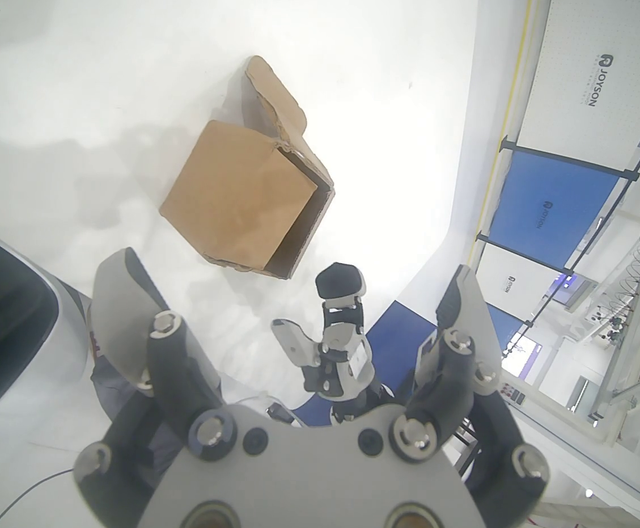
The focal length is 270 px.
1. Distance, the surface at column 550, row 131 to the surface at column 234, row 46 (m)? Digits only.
3.35
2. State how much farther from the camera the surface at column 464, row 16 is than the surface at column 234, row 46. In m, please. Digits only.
0.17
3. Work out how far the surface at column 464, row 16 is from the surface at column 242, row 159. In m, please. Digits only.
0.42
